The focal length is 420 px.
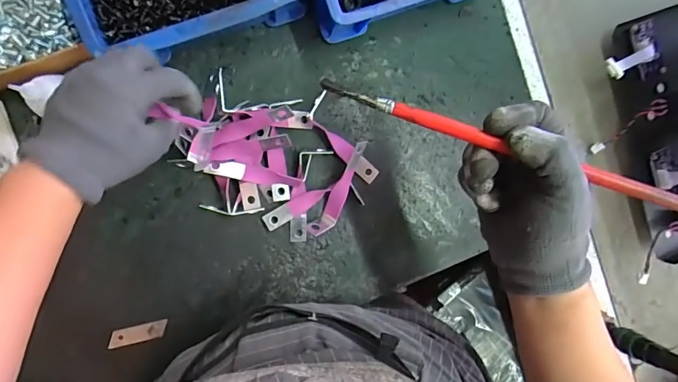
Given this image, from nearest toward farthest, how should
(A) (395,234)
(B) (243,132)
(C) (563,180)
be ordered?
(C) (563,180), (B) (243,132), (A) (395,234)

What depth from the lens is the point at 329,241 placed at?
48.8 cm

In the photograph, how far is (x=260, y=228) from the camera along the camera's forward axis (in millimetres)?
469

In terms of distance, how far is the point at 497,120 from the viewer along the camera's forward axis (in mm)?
269

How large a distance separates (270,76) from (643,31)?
432 millimetres

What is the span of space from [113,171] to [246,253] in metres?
0.187

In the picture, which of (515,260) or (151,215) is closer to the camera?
(515,260)

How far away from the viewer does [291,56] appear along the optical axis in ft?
1.508

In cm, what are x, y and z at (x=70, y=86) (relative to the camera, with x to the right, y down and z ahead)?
(-19.9, -7.8, 31.5)

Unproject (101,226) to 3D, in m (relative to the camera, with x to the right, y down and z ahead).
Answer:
(-0.249, 0.037, 0.446)

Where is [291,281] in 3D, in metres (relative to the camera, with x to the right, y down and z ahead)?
(-0.054, 0.104, 0.486)

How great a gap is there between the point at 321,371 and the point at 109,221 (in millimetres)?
296

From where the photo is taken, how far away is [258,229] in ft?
1.540

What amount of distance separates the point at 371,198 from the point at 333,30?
0.188 m

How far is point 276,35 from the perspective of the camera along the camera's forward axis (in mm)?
454

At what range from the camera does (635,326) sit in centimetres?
56.3

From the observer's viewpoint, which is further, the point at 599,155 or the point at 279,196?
the point at 599,155

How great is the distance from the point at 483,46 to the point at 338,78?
0.571ft

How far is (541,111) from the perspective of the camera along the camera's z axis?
27.8 cm

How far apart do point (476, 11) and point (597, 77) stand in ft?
0.585

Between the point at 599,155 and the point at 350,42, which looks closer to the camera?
the point at 350,42

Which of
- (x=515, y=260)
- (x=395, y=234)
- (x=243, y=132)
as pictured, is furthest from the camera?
(x=395, y=234)

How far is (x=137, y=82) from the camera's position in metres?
0.319
